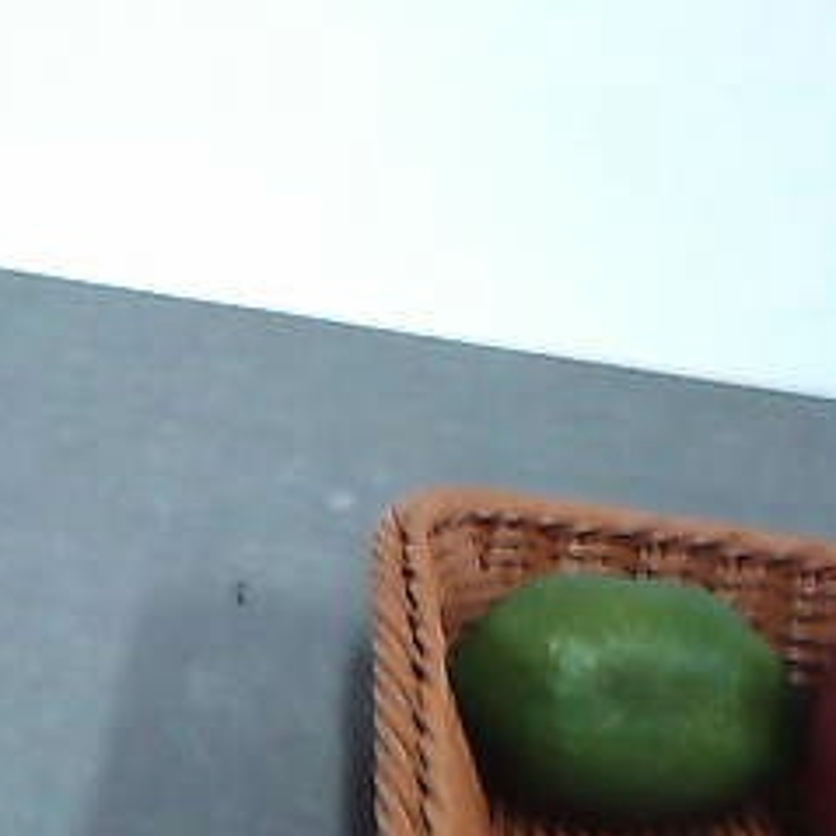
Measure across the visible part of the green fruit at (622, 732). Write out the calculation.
True span ≈ 5.5 cm
Edge pixels: (622, 578), (622, 816)
Span in the image = 816 - 578 = 238 px
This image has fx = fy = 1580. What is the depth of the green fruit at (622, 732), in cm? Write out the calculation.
Distance from the camera = focal length · true span / span in the image = 1580 · 5.5 / 238 = 36.5 cm
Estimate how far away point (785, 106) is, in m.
0.677
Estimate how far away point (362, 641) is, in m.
0.470
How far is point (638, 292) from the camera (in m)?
0.723
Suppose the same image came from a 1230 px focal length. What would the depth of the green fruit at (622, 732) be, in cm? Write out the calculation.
Distance from the camera = focal length · true span / span in the image = 1230 · 5.5 / 238 = 28.4 cm
